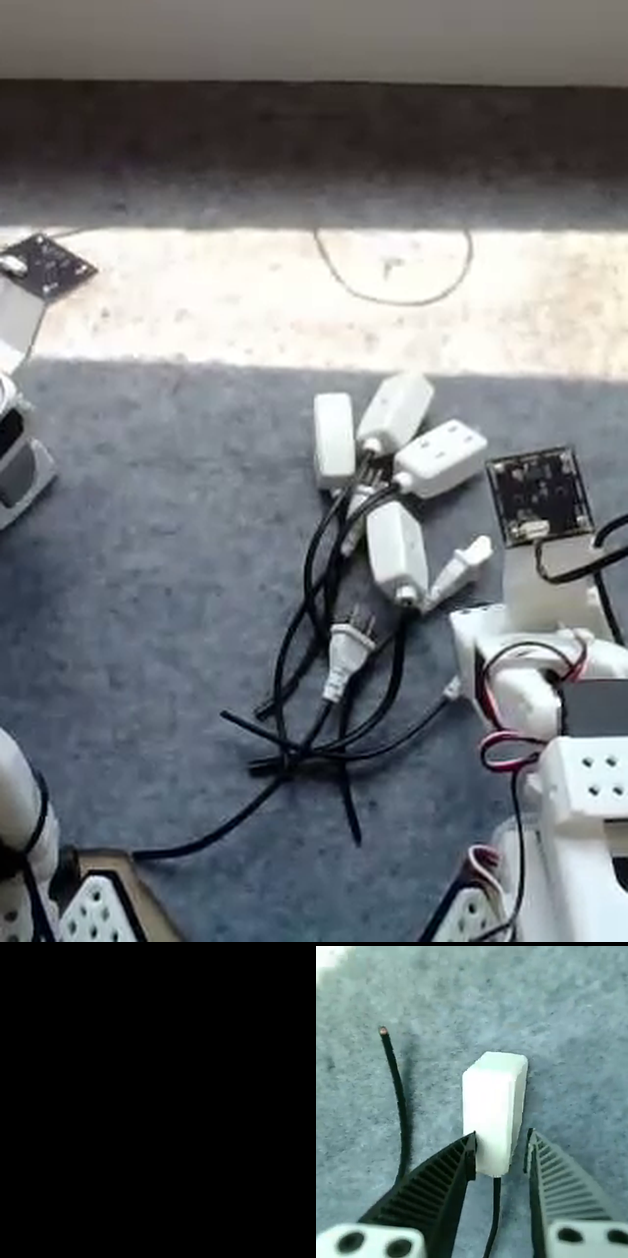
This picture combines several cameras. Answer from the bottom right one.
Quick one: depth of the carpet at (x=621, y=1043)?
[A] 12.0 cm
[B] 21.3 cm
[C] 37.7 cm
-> A
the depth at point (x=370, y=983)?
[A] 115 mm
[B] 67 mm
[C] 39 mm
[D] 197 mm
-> A
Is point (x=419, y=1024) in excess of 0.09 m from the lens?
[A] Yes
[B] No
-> A
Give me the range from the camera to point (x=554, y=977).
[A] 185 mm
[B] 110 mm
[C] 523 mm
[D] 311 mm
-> B
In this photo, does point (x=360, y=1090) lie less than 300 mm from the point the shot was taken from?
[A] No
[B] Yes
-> B
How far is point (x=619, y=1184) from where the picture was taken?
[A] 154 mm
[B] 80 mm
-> A
